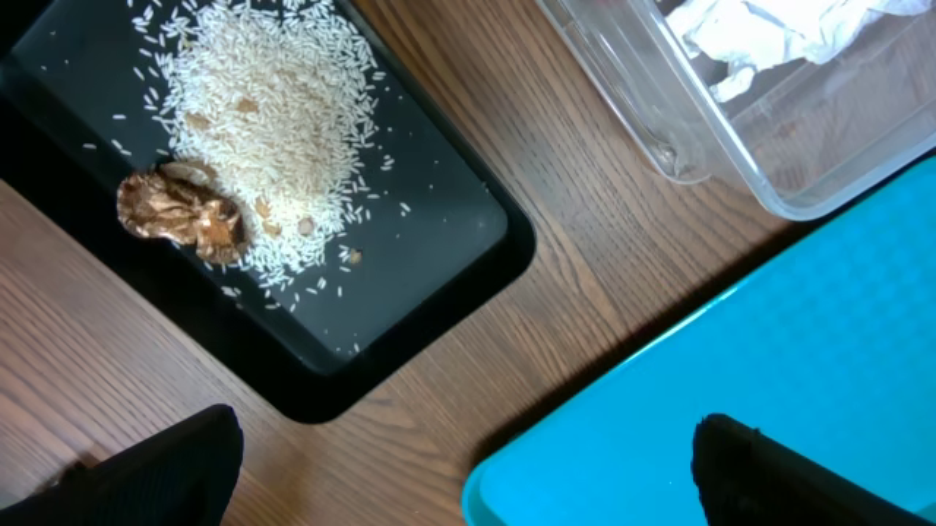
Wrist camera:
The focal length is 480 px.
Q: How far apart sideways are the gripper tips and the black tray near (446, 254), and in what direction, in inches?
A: left 0.6 inches
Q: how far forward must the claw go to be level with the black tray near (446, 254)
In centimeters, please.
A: 19.7 centimeters
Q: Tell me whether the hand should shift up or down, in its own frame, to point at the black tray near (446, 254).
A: down
